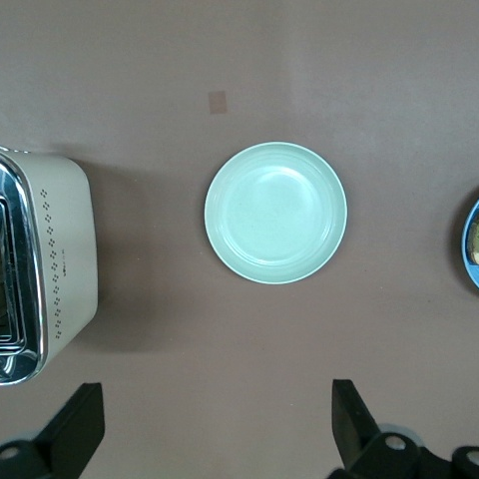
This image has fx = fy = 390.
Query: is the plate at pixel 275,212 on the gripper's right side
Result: yes
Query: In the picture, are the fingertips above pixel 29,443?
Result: yes
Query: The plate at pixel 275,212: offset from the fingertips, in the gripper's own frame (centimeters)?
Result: right: 5.4 centimeters, up: 7.3 centimeters, forward: 39.8 centimeters
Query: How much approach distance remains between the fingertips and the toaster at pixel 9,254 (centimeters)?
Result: 22.0 centimeters
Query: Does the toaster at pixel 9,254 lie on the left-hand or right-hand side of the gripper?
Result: left
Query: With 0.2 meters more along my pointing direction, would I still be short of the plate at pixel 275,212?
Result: yes
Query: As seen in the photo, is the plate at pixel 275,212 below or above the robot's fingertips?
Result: above
